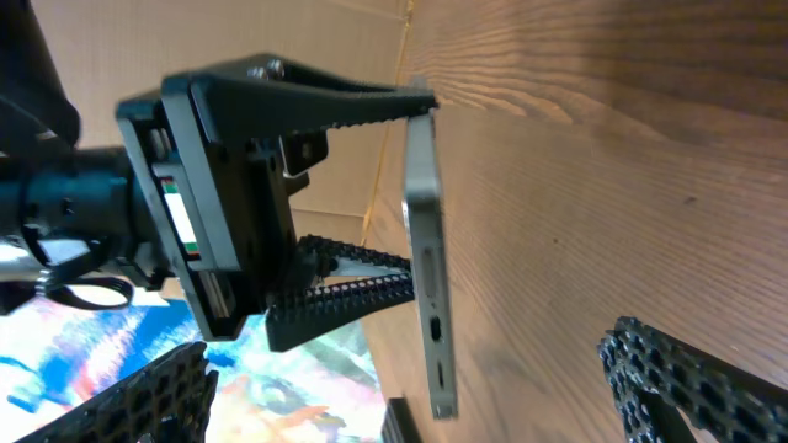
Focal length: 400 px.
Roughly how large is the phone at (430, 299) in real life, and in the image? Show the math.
Real span ~ 9.5 cm
Endpoints: (415, 117), (440, 419)
Apparent span = sqrt((440 - 415)**2 + (419 - 117)**2) = 303 px
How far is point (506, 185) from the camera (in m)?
0.356
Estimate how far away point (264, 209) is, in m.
0.179
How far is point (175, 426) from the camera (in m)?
0.085
